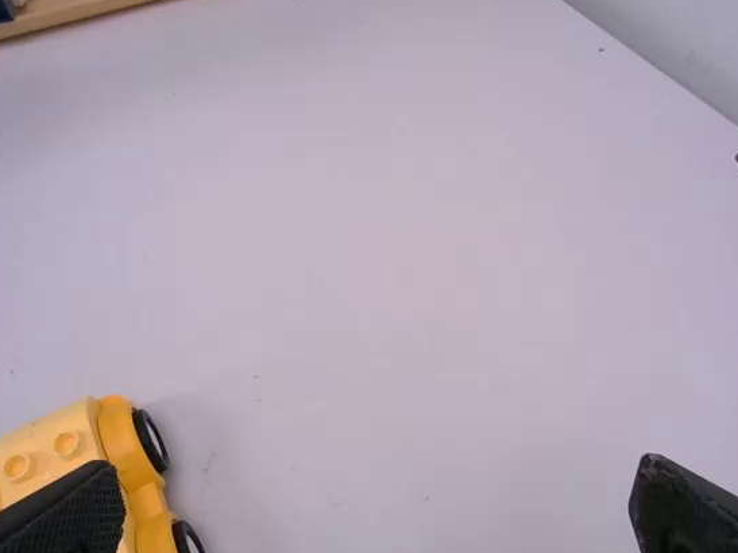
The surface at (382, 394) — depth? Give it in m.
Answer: The surface at (382, 394) sits about 0.234 metres away.
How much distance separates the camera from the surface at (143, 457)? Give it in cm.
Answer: 19.1 centimetres, roughly.
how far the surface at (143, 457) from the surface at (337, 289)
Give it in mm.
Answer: roughly 116 millimetres
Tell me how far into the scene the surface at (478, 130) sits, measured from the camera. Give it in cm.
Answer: Close to 33.4 centimetres.
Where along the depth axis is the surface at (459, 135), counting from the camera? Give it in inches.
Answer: It's about 13.0 inches away.
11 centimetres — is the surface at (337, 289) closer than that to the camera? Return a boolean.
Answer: False
